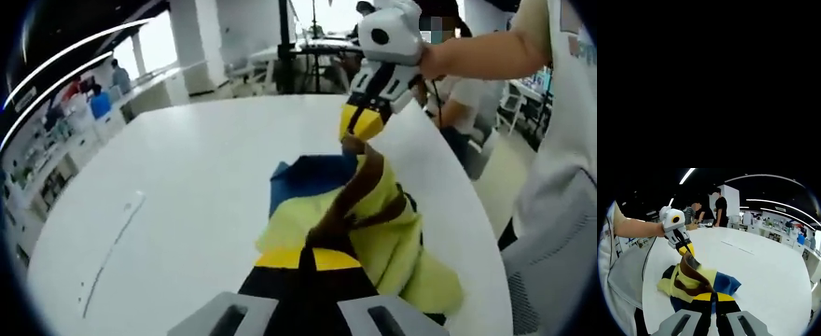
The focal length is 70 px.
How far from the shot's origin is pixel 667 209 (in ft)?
0.538

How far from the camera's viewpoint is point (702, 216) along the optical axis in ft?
5.082

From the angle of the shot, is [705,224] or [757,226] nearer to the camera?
[705,224]

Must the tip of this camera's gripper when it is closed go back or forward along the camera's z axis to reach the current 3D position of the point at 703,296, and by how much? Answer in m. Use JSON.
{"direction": "back", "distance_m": 0.037}

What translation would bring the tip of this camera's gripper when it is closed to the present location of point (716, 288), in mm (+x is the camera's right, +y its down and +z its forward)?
(-1, 21, 47)

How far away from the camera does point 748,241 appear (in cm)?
55.7

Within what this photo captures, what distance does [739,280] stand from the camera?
0.766ft

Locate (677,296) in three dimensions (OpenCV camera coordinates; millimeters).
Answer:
(-92, 101, 160)

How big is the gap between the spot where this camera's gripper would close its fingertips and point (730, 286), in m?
0.059

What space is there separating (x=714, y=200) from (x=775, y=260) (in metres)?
3.641

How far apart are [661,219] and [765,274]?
42.5 centimetres

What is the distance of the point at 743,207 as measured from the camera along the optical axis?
4511 millimetres

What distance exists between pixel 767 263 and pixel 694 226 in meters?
1.199

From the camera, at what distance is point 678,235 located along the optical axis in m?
0.229

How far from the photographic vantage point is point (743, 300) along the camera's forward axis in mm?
168

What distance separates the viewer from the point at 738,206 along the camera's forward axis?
2.727 meters

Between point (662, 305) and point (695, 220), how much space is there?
190.4 cm

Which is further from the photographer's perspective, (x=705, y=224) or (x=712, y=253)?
(x=705, y=224)

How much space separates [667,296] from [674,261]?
8.13 inches

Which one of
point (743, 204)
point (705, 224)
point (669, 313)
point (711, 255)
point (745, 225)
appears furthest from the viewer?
point (743, 204)

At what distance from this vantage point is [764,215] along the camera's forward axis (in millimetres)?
3759

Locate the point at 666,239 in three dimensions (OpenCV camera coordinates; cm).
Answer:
(-59.5, -23.6, 80.9)

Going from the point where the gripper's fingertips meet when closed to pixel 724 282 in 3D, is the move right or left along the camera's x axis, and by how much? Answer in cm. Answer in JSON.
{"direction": "right", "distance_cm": 2.1}

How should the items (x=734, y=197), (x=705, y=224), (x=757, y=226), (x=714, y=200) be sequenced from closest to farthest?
1. (x=705, y=224)
2. (x=757, y=226)
3. (x=734, y=197)
4. (x=714, y=200)

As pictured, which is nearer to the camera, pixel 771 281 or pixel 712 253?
pixel 771 281

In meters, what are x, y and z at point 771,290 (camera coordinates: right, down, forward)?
(0.203, 0.110, 0.172)

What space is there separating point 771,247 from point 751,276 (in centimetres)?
42.4
